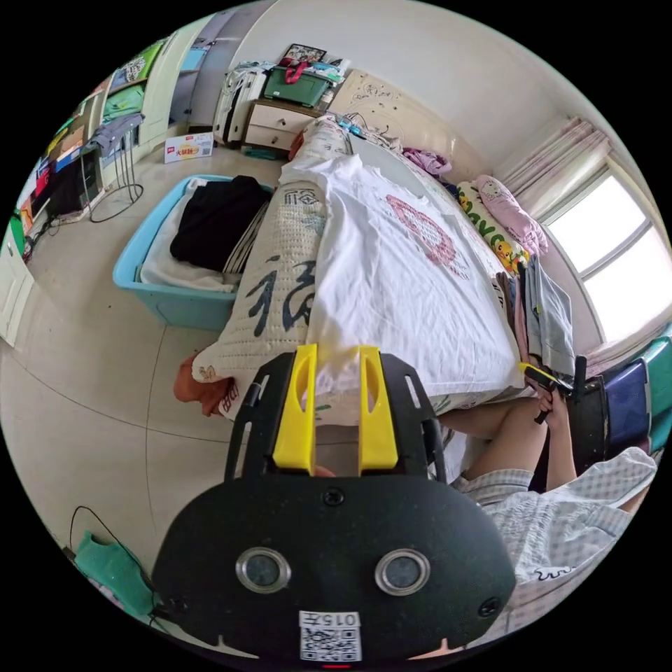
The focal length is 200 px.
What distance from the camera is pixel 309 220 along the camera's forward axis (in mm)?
276

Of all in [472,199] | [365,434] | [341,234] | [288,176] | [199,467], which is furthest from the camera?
[472,199]

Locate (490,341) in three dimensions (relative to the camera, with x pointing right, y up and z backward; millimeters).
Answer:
(339, 1, -362)

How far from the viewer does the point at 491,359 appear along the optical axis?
0.350m

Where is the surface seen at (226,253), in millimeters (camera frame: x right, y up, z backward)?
(-304, 239, -448)

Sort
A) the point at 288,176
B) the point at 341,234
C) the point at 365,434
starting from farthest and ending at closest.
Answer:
the point at 288,176
the point at 341,234
the point at 365,434

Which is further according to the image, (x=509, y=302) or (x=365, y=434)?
(x=509, y=302)

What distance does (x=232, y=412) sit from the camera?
0.305 meters

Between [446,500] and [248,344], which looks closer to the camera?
[446,500]

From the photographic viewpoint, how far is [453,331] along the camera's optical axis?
292 mm

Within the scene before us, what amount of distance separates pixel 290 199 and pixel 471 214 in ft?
5.775

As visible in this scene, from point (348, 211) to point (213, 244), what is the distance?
1.223 feet

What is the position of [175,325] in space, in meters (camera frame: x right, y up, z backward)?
(-0.581, 0.058, -0.552)

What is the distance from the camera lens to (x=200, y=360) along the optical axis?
21.8 cm

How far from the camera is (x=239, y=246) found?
467mm

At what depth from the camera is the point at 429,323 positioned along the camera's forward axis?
0.265 meters

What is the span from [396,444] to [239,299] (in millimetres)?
233

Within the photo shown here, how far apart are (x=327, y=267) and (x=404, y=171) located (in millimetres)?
1162

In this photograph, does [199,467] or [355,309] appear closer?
[355,309]

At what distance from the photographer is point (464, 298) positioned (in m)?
0.367

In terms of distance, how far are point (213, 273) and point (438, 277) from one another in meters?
0.539

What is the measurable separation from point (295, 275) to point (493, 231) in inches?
67.95

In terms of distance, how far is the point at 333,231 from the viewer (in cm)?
25.3
